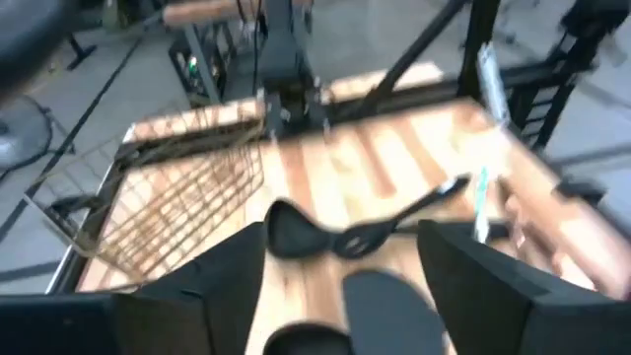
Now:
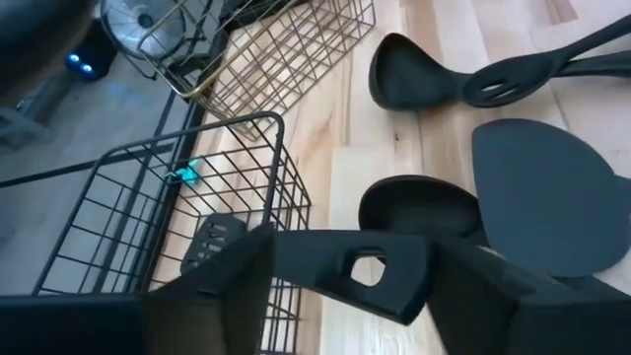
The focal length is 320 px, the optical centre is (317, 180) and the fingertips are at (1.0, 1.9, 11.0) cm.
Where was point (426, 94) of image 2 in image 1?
[307, 246]
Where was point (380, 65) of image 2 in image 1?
[271, 223]
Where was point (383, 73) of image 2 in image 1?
[274, 229]
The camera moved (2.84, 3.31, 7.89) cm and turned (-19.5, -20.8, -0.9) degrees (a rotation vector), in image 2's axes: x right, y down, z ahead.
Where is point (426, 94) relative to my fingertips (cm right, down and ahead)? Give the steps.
Match in image 1: (307, 246)
Lens distortion: small
Without the rotation = (307, 246) rotated by (19.5, 20.8, 0.9) degrees = (428, 136)
Parallax in y = 136 - 94 = 42 px
Pixels from centre = 136 - 180 = -44 px
Depth = (focal length · move down - pixels from centre · move ahead) / parallax = (320 · 3.31 - (-44) · 7.89) / 42 = (1059.2 - (-347.16)) / 42 = 1406.36 / 42 = 33.5 cm
Right of the camera = (x - centre x) · depth / focal length = (426 - 317) · 33.5 / 320 = 11.4 cm
Down from the camera = (y - centre y) · depth / focal length = (94 - 180) · 33.5 / 320 = -9.0 cm
From the fingertips = (right, down, depth) - fingertips = (11.4, -9.0, 33.5) - (1.0, 1.9, 11.0) = (10.4, -10.9, 22.5) cm
Is that point where the fingertips would close? no
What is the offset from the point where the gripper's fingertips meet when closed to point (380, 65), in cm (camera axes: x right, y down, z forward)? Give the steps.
Match in image 1: (271, 223)
Lens distortion: small
Without the rotation = (271, 223) rotated by (19.5, 20.8, 0.9) degrees = (390, 112)
Parallax in y = 112 - 65 = 47 px
Pixels from centre = 112 - 180 = -68 px
Depth = (focal length · move down - pixels from centre · move ahead) / parallax = (320 · 3.31 - (-68) · 7.89) / 47 = (1059.2 - (-536.52)) / 47 = 1595.72 / 47 = 34.0 cm
Right of the camera = (x - centre x) · depth / focal length = (380 - 317) · 34.0 / 320 = 6.7 cm
Down from the camera = (y - centre y) · depth / focal length = (65 - 180) · 34.0 / 320 = -12.2 cm
From the fingertips = (right, down, depth) - fingertips = (6.7, -12.2, 34.0) - (1.0, 1.9, 11.0) = (5.7, -14.1, 23.0) cm
Is that point where the fingertips would close? no
